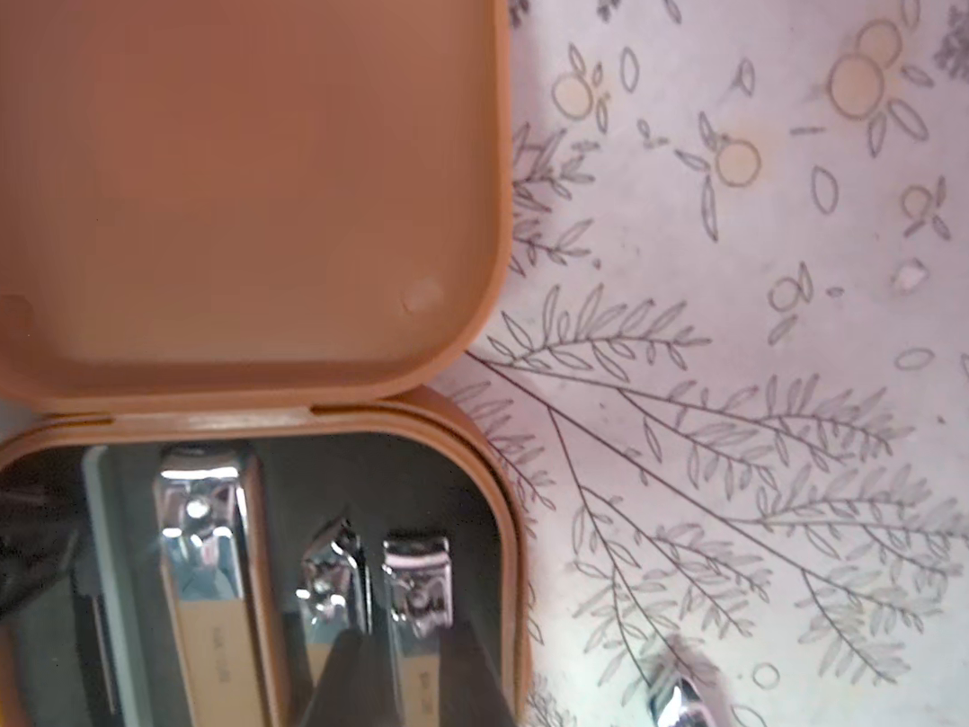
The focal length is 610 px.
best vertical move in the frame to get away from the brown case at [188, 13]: down
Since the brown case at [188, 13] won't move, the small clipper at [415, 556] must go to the left in the image to meet it.
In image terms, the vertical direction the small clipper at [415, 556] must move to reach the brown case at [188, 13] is up.
